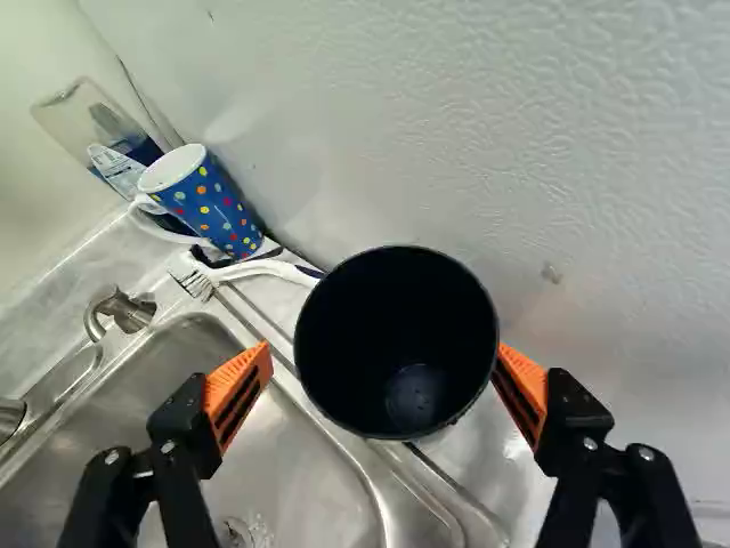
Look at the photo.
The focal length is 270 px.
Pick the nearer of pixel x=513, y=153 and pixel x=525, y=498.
pixel x=513, y=153
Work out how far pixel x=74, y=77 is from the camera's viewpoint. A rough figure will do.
about 30 centimeters
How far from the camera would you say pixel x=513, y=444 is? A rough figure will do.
about 22 centimeters
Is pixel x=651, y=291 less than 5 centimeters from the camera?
no
